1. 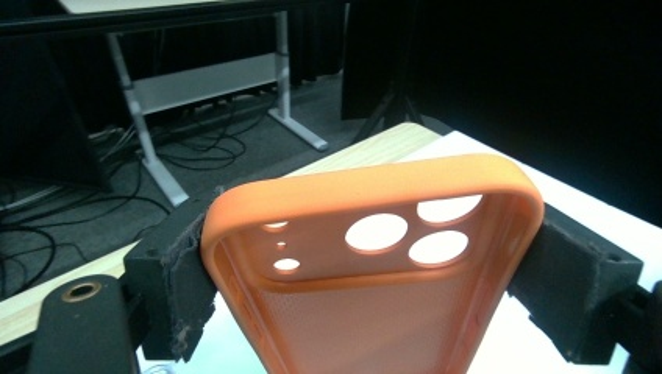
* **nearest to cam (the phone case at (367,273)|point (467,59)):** phone case at (367,273)
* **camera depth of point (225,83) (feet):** 5.3
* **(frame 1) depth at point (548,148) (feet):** 3.5
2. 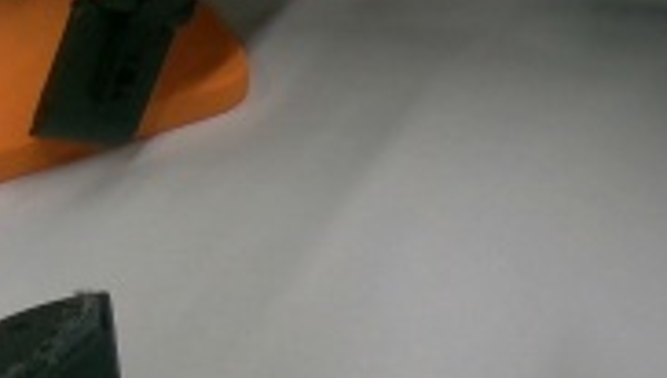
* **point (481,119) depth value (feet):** 0.8
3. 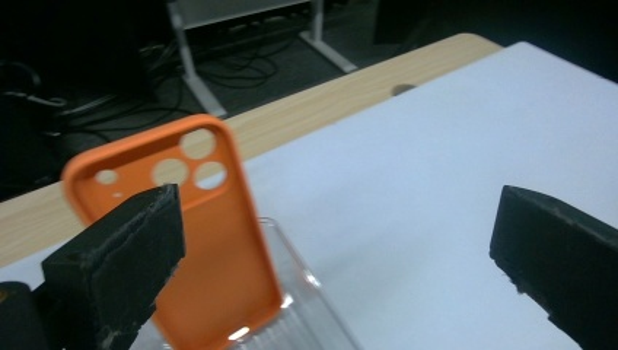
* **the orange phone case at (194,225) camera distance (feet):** 0.6
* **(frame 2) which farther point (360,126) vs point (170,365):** point (360,126)
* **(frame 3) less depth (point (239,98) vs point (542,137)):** point (542,137)
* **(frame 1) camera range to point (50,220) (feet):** 4.1
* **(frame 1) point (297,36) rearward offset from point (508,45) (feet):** 3.1
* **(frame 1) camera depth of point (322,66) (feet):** 7.6
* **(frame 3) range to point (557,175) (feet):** 1.1
